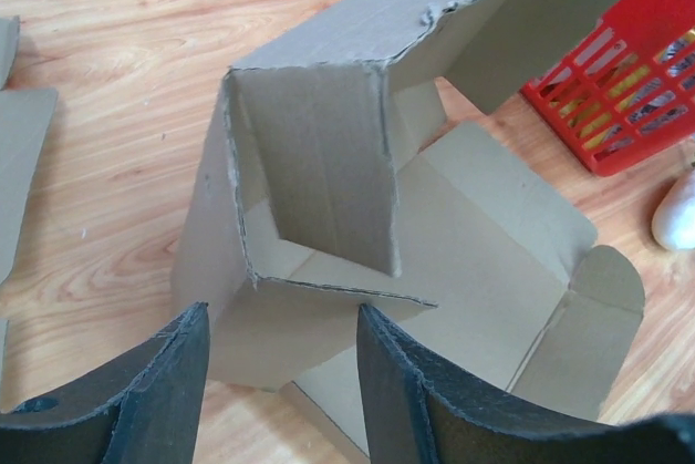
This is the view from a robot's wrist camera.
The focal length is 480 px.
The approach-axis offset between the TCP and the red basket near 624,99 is 30.1 cm.
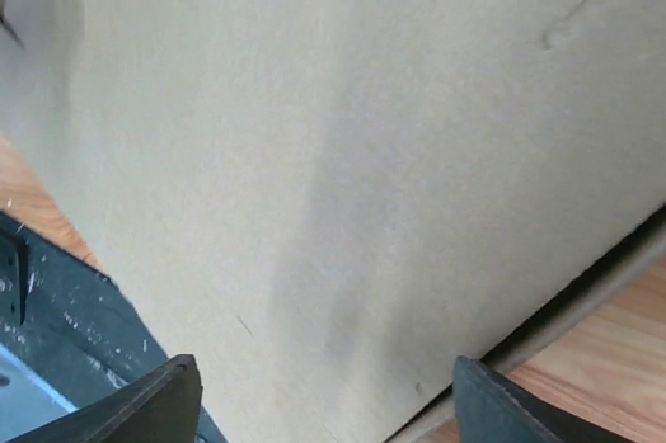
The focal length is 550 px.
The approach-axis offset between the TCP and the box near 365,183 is 4.7 cm.
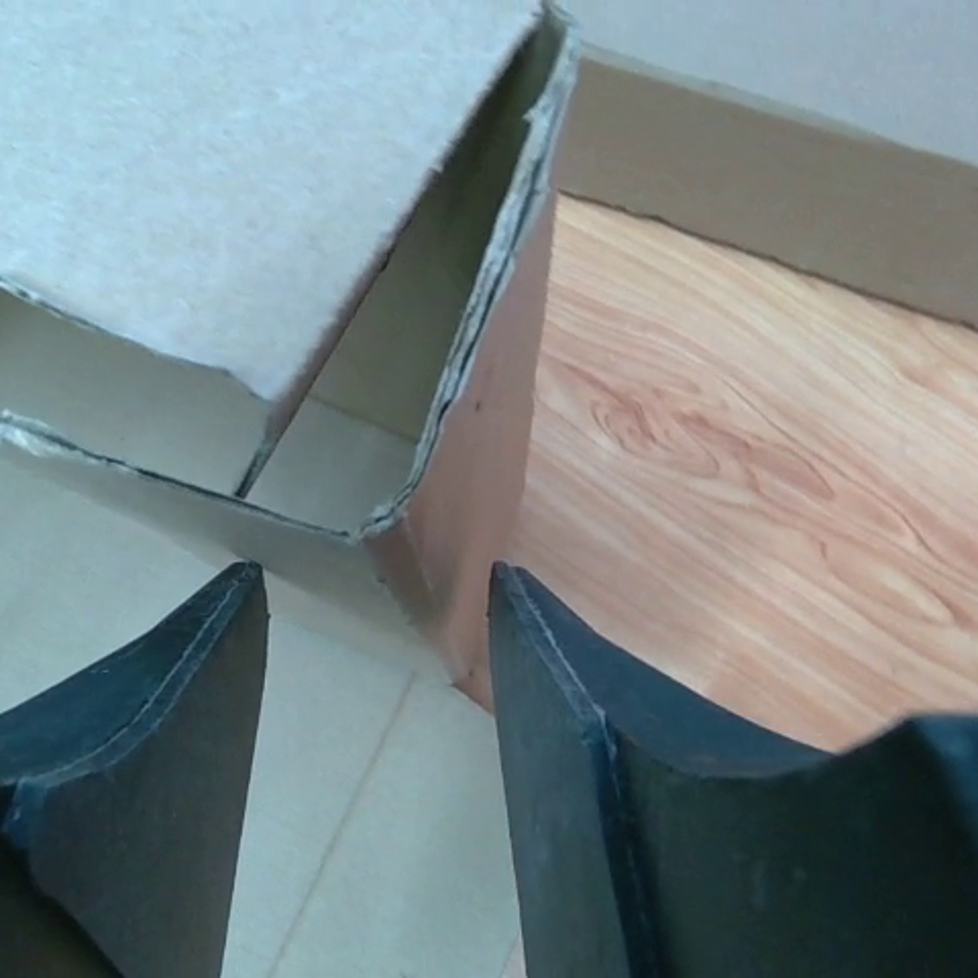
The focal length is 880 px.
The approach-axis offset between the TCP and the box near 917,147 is 15.2 cm.
